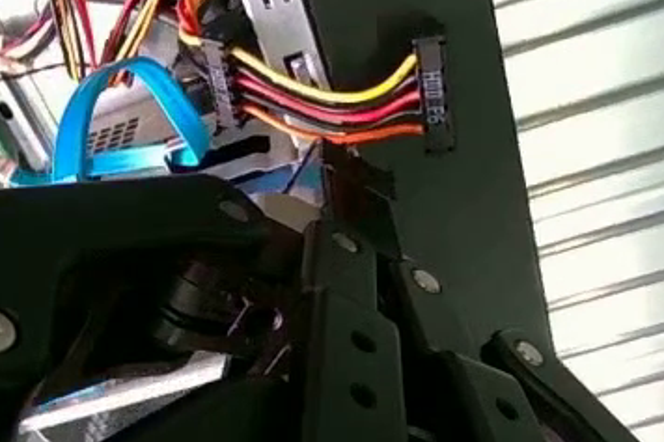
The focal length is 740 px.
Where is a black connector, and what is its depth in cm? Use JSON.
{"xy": [429, 47], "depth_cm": 14.0}
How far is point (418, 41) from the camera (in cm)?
14.0
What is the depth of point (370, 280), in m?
0.116
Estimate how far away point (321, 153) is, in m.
0.158
